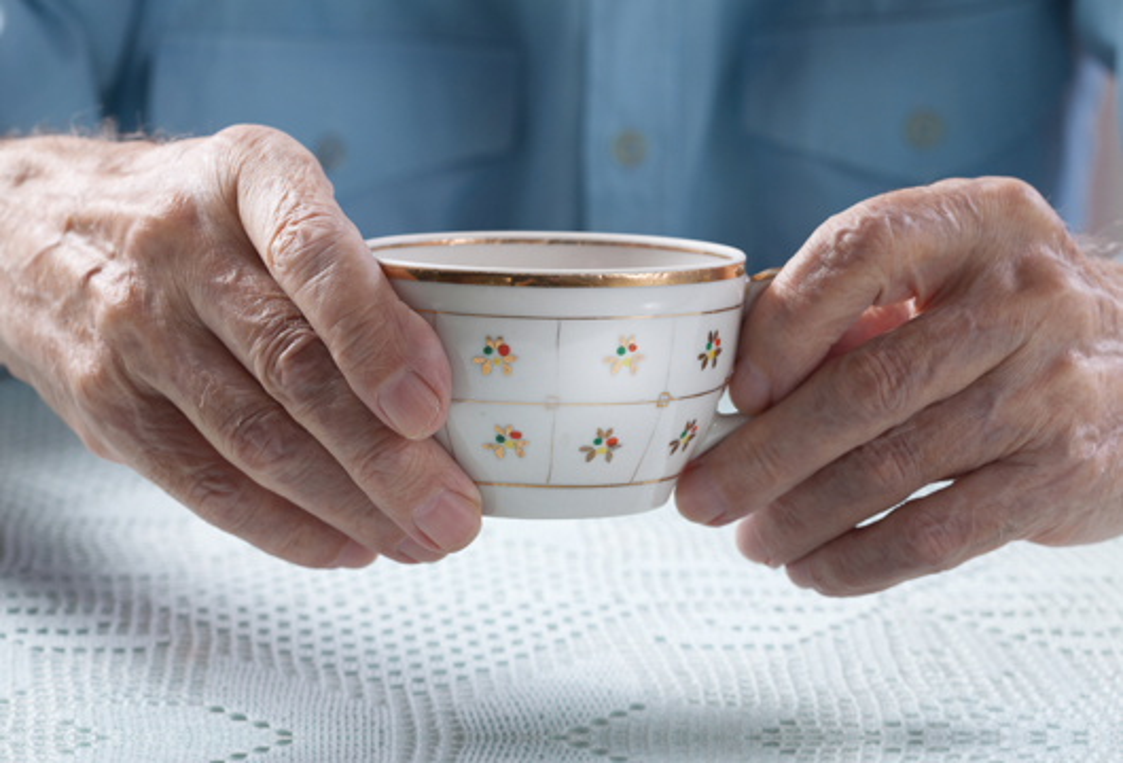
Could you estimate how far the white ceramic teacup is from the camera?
The distance between the lens and the white ceramic teacup is 14 inches.
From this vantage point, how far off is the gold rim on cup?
The estimated depth of the gold rim on cup from the camera is 13 inches.
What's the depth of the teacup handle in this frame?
In this image, the depth of the teacup handle is roughly 16 inches.
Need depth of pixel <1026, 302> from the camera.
The photo places pixel <1026, 302> at a depth of 15 inches.
